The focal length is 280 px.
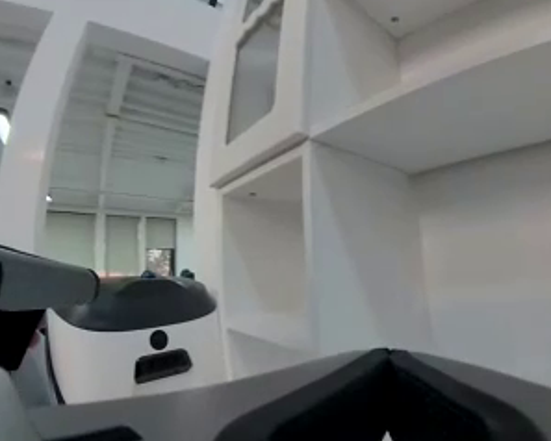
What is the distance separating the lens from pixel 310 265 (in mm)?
326

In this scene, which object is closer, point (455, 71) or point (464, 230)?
point (455, 71)

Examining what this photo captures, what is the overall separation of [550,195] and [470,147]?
146 millimetres

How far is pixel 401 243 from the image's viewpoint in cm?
42.8

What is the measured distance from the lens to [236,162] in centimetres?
49.0

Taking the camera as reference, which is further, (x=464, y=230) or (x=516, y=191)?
(x=464, y=230)

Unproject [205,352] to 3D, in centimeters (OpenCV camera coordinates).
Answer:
(-23.9, 40.5, 88.6)

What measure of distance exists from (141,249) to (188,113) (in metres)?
3.415

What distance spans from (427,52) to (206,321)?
3.133 feet

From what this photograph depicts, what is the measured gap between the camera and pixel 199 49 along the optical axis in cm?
182.9

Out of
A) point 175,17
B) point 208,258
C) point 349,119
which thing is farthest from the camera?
point 175,17

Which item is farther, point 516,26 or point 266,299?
point 266,299

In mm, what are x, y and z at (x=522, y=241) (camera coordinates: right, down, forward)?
(357, 35, 305)

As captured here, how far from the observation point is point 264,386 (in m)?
0.079

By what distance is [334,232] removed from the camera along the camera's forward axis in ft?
1.137

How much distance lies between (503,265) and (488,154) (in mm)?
188

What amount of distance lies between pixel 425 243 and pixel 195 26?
2.104 m

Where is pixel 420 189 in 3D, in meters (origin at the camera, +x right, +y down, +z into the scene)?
(0.262, -0.059, 0.468)

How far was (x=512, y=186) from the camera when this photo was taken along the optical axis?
321mm

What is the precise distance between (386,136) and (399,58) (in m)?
0.332

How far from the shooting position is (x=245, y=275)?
0.575 m

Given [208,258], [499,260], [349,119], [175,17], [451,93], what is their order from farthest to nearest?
1. [175,17]
2. [208,258]
3. [499,260]
4. [349,119]
5. [451,93]

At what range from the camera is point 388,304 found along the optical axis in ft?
1.263
